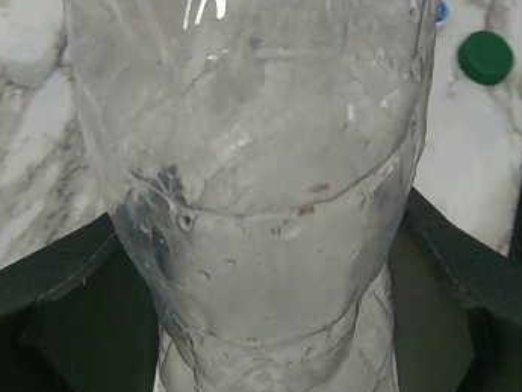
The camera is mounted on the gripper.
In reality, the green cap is 0.039 m wide.
